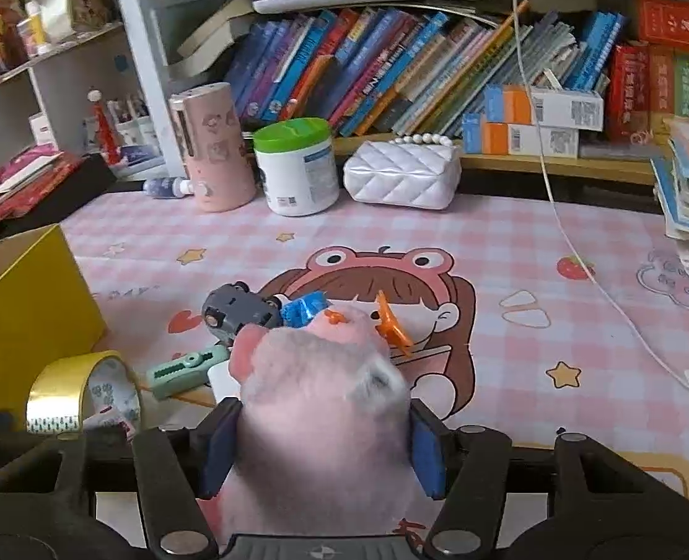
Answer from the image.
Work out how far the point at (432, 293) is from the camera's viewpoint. 39.6 cm
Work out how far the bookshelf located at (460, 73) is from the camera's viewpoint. 53.7 cm
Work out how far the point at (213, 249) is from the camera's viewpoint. 52.0 cm
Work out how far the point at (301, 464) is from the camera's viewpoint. 11.2 cm
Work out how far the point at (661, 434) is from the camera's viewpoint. 23.6 cm
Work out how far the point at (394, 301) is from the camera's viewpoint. 39.2 cm
